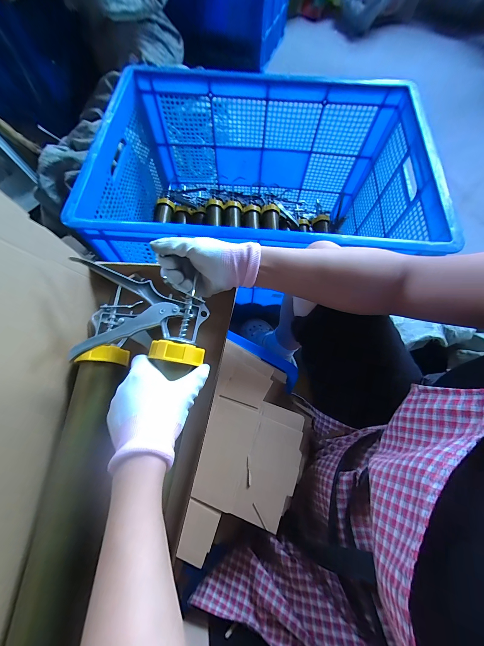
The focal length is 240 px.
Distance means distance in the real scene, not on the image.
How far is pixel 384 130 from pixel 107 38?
47.20 inches

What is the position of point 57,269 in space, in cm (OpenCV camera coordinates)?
(-24.6, -7.2, 32.6)

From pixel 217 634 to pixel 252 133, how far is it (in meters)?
1.170

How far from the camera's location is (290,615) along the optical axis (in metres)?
0.289

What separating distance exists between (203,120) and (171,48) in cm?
89.4

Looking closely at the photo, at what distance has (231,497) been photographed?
1.078 feet

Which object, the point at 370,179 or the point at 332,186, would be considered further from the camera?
the point at 332,186

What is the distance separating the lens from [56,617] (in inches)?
9.79

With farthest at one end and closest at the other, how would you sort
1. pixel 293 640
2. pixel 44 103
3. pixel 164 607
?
pixel 44 103, pixel 293 640, pixel 164 607

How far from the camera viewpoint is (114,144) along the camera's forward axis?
638 millimetres

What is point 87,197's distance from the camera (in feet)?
1.734

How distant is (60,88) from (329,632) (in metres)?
1.945

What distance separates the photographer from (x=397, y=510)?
186 millimetres

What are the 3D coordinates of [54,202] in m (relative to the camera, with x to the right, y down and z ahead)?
(-0.605, -0.388, 0.788)

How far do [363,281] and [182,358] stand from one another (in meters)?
0.254

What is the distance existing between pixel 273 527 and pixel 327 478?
93 mm

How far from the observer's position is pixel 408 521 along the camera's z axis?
0.563 feet

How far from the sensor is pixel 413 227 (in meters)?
0.593

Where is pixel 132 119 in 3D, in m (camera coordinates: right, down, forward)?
(-0.323, -0.600, 0.721)

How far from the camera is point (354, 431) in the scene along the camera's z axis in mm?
380

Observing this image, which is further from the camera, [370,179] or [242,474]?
[370,179]

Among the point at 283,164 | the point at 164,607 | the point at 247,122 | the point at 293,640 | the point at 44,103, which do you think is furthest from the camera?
the point at 44,103

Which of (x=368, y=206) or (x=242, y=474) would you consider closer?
(x=242, y=474)
